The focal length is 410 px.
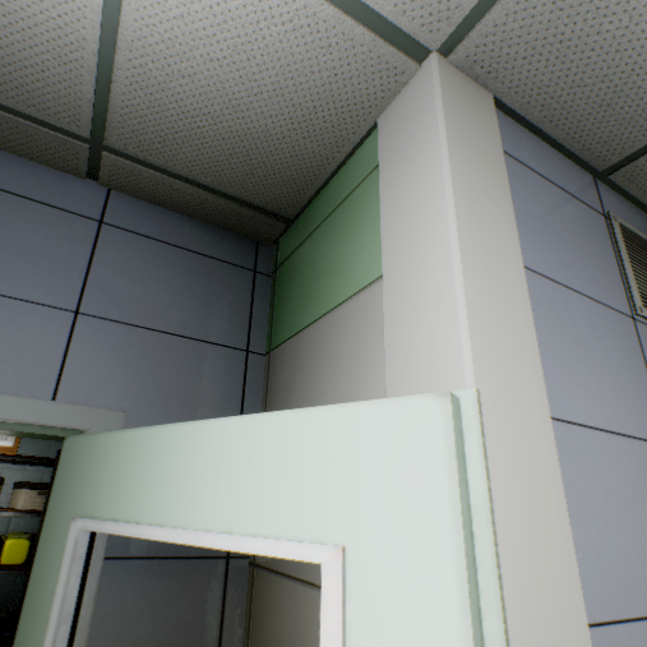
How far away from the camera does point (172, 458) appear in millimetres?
1089

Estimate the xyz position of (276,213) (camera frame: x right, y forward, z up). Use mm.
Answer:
(-263, 2215, 581)

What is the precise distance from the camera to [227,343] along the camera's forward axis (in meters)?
2.08

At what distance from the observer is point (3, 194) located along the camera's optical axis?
1.74 meters

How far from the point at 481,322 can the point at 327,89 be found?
1.07 m

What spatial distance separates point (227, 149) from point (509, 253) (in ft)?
4.08

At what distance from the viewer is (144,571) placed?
152 centimetres

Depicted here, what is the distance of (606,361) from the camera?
1.46 m

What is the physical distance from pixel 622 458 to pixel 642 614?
41cm

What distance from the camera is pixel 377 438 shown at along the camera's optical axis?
80cm

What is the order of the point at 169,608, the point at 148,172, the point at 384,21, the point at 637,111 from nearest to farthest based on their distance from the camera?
the point at 384,21 → the point at 169,608 → the point at 637,111 → the point at 148,172

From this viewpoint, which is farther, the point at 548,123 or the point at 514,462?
the point at 548,123

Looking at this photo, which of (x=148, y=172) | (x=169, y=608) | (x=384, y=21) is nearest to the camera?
(x=384, y=21)

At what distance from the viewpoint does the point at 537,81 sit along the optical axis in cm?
157

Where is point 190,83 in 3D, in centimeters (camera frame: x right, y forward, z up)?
(-50, 154, 89)

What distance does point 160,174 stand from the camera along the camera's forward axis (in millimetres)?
1950

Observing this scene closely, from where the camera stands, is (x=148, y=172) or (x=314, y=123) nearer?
(x=314, y=123)

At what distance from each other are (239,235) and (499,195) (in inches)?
56.6

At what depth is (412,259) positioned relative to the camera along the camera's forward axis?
128 cm

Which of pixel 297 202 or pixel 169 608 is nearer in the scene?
pixel 169 608

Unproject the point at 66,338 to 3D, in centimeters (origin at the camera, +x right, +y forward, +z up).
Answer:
(-111, 167, -7)

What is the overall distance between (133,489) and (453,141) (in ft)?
4.70

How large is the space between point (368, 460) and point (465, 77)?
1412 mm
